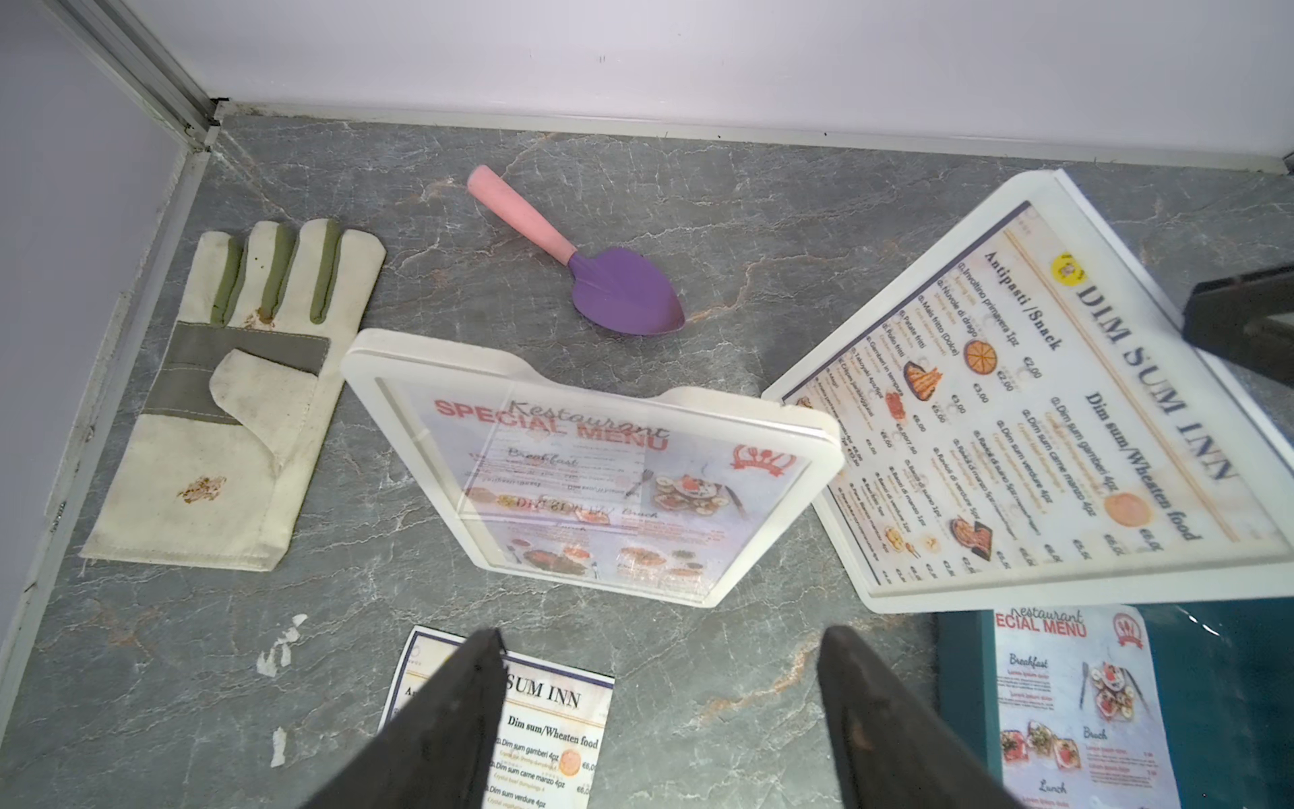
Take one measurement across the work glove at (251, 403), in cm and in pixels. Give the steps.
True size ≈ 13.5 cm
Edges: (158, 372), (326, 428)
Size in pixels = √((326 − 158)² + (428 − 372)²) = 177 px
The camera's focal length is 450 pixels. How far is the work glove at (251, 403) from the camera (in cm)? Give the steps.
Depth = focal length × true size / size in pixels = 450 × 13.5 / 177 = 34.3 cm
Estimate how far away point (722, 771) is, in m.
0.295
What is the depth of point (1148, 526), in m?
0.182
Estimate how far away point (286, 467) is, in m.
0.329
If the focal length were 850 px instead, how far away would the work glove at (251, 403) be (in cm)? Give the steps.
Depth = focal length × true size / size in pixels = 850 × 13.5 / 177 = 64.8 cm
